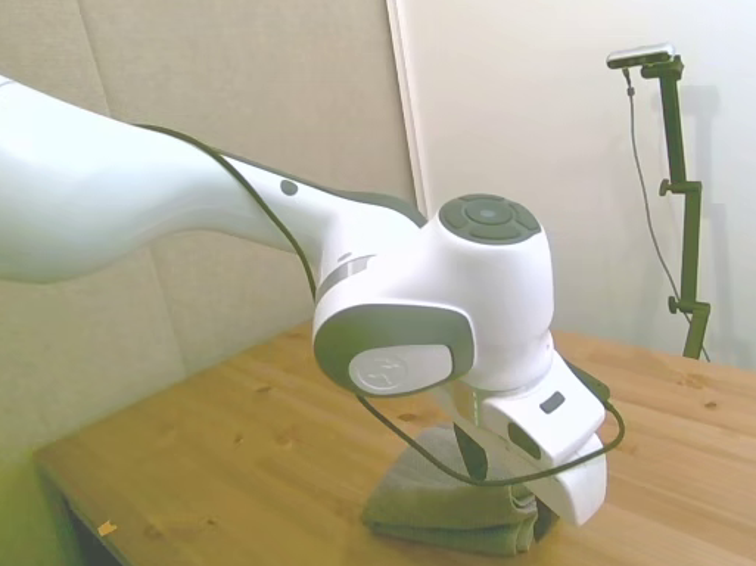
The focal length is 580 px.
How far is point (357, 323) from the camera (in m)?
0.371
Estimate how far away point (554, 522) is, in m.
0.536
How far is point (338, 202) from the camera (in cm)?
46.9
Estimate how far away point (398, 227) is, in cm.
45.4
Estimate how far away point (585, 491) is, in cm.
43.4
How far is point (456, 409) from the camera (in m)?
0.538
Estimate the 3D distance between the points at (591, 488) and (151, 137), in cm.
39.9
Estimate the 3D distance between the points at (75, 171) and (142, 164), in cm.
4.3
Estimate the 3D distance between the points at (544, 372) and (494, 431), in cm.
9.1
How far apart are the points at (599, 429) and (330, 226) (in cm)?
26.3
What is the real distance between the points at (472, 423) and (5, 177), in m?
0.392
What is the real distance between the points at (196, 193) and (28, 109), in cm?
11.6
